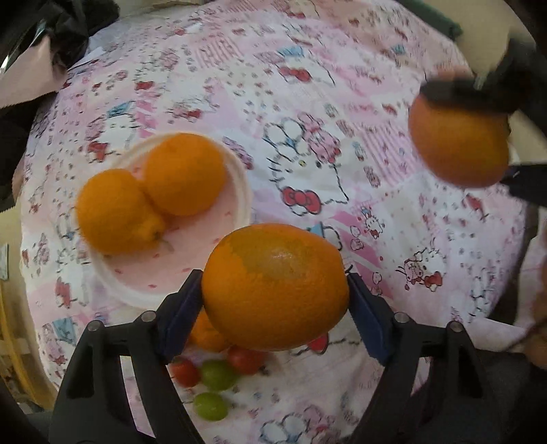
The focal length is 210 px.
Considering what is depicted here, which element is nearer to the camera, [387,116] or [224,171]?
[224,171]

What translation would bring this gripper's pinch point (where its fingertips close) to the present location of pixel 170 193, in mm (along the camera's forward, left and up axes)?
(33, 89, 56)

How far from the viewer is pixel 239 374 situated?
0.504 ft

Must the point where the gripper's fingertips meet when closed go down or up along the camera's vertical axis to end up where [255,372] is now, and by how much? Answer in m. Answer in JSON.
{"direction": "down", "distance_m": 0.105}

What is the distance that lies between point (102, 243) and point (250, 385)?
18.9 cm

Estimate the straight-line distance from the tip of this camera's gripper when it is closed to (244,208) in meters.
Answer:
0.086

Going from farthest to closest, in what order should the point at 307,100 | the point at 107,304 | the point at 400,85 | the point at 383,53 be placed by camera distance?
the point at 383,53 > the point at 400,85 > the point at 307,100 > the point at 107,304

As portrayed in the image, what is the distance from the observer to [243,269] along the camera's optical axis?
3.59 inches

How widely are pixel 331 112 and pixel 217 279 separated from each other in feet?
0.867

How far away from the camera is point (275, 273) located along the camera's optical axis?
0.292 ft

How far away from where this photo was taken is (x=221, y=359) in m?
0.165

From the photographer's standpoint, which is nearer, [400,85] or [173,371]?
[173,371]

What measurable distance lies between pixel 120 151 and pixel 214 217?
17.9 centimetres

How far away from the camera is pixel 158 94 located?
0.867ft

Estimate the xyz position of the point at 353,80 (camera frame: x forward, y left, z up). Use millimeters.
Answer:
(291, -137, 241)

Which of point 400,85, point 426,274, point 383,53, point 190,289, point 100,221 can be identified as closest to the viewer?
point 190,289

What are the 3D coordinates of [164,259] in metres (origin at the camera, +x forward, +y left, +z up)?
(0.194, 0.114, -0.042)

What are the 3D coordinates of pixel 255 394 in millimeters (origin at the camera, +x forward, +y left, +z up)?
(153, 19, -172)

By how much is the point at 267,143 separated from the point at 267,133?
0.056 feet

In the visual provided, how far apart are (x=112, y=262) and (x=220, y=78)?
12.16 inches

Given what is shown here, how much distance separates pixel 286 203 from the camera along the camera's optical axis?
227 mm

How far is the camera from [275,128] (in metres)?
0.257

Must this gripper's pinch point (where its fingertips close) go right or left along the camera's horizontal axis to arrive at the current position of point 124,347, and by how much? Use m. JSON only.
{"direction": "left", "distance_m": 0.055}

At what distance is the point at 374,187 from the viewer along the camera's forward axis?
9.23 inches

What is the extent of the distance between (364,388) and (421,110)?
0.251 meters

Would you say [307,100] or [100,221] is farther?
[307,100]

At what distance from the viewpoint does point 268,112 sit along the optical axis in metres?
0.262
